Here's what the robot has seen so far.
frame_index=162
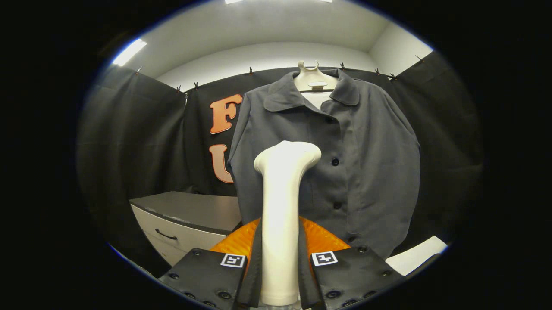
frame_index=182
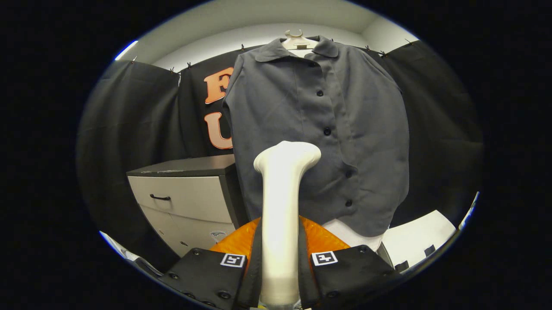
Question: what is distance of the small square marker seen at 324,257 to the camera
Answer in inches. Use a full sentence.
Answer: The small square marker seen at 324,257 appears at a camera distance of 2.4 in.

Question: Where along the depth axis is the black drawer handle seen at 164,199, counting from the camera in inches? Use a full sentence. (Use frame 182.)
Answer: The black drawer handle seen at 164,199 is at a depth of 13.3 in.

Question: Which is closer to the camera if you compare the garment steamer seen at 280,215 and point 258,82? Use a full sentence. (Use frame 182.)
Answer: Of the garment steamer seen at 280,215 and point 258,82, the camera is closer to the garment steamer seen at 280,215.

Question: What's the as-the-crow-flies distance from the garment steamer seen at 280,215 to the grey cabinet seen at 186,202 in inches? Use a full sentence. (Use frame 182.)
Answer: The vector from the garment steamer seen at 280,215 to the grey cabinet seen at 186,202 has a length of 14.4 in.

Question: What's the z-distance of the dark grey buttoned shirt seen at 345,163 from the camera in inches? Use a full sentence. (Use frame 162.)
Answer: From the lens, the dark grey buttoned shirt seen at 345,163 is about 10.1 in away.

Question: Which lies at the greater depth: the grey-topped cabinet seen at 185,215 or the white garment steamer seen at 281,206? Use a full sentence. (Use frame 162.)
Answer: Comparing how far the grey-topped cabinet seen at 185,215 and the white garment steamer seen at 281,206 are from the camera, the farther is the grey-topped cabinet.

